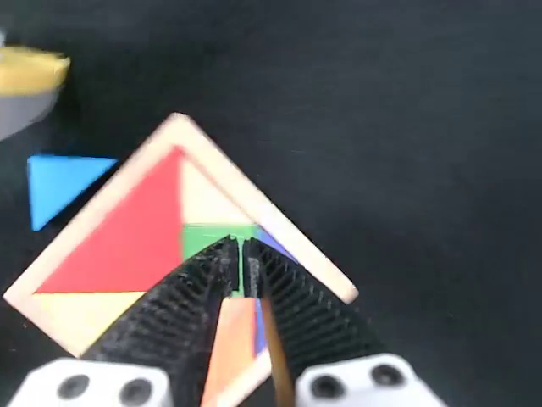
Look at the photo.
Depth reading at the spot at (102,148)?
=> The distance from the camera to the spot at (102,148) comes out to 18.1 cm.
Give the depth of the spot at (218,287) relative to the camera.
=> The spot at (218,287) appears at a camera distance of 11.3 cm.
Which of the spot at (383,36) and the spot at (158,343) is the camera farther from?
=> When the spot at (383,36) and the spot at (158,343) are compared by camera distance, the farther is the spot at (383,36).
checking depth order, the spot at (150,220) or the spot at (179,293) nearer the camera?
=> Weighing the spot at (150,220) against the spot at (179,293) for camera distance, the nearer is the spot at (179,293).
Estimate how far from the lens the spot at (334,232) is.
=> Looking through the camera, the spot at (334,232) is about 19.2 cm away.
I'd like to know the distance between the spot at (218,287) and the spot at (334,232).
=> The vector from the spot at (218,287) to the spot at (334,232) has a length of 9.3 cm.
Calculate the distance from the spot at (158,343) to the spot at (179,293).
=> The straight-line distance between the spot at (158,343) and the spot at (179,293) is 1.8 cm.
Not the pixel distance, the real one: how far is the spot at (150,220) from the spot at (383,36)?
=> The straight-line distance between the spot at (150,220) and the spot at (383,36) is 13.8 cm.
